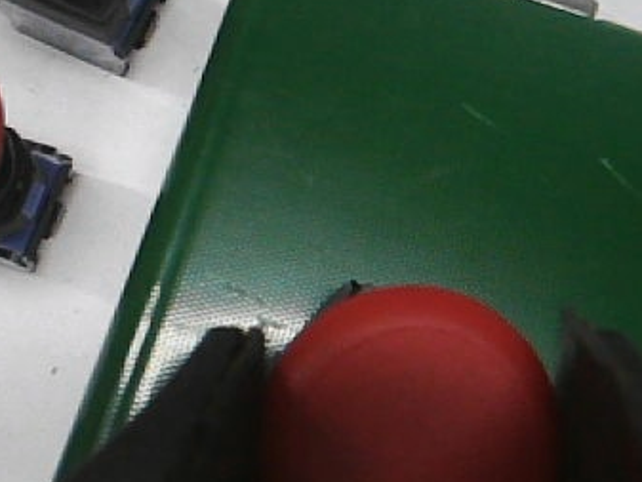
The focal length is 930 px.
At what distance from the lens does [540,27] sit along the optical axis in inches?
8.00

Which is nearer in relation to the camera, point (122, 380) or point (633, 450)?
point (633, 450)

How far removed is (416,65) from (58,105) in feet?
0.37

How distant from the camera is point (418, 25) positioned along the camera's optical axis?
0.662 ft

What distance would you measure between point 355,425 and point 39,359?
0.512 feet

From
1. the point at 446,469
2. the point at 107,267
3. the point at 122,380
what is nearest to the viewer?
the point at 446,469

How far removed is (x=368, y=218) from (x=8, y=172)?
0.274 ft

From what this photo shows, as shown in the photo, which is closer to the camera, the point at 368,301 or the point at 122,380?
the point at 368,301

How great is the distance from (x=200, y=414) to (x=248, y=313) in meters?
0.09

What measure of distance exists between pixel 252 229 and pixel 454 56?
0.06 m

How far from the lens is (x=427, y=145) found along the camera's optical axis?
19.7 centimetres

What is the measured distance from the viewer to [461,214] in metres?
0.20

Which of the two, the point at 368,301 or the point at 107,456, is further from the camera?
the point at 368,301

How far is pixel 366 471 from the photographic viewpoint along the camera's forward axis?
116 mm

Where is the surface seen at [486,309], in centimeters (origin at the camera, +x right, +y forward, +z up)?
(2.2, 12.3, -0.9)

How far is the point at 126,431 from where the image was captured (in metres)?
0.10

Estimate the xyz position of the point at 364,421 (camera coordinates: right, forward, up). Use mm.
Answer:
(5, 116, -22)

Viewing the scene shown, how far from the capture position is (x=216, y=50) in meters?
0.20

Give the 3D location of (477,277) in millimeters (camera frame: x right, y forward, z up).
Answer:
(32, 193, -8)

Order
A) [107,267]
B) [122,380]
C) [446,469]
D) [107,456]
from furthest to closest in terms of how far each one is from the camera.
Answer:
[107,267] > [122,380] > [446,469] > [107,456]

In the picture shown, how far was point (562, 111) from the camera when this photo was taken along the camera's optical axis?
200 millimetres

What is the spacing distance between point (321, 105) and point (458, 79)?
0.03 meters

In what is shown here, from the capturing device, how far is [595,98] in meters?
0.20
